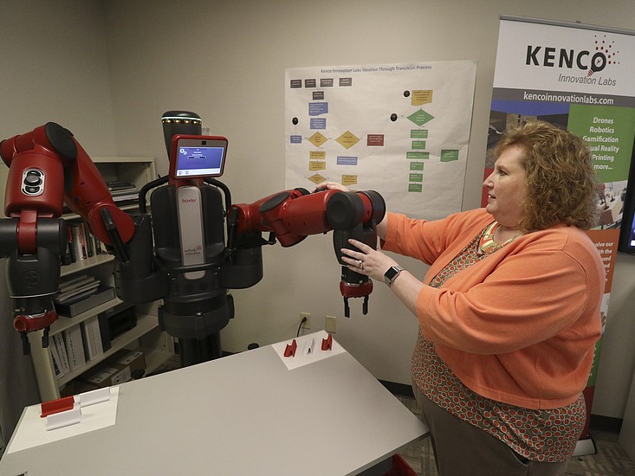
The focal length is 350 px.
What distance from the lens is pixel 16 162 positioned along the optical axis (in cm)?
95

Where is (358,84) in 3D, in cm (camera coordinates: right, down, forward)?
(22, -84, 193)

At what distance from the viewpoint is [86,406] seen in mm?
1101

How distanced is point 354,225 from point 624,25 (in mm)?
1690

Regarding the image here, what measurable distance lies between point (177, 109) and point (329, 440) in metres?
2.22

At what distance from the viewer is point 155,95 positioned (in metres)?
2.34

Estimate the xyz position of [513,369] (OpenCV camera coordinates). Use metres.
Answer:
(0.51, 0.34, 0.93)

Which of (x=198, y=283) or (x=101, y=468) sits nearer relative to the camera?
(x=101, y=468)

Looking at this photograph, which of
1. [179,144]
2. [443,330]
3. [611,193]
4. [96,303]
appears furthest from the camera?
[96,303]

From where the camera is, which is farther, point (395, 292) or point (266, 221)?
point (266, 221)

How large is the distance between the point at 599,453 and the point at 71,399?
2476 millimetres

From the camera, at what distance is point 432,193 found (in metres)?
1.95

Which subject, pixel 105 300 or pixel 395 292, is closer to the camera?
pixel 395 292

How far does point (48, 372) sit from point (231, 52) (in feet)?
6.57

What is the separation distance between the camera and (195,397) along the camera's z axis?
1163 millimetres

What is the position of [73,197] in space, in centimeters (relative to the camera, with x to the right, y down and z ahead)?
(-78, -13, 111)

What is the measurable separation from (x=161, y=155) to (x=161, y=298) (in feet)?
4.70

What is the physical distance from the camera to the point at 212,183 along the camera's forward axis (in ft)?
4.53

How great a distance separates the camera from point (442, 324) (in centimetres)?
89

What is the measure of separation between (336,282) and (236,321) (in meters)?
0.84

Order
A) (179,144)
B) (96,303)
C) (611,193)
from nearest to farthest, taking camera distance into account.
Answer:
1. (179,144)
2. (611,193)
3. (96,303)

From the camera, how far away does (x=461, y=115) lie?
1830 mm

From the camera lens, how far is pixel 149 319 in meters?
2.53
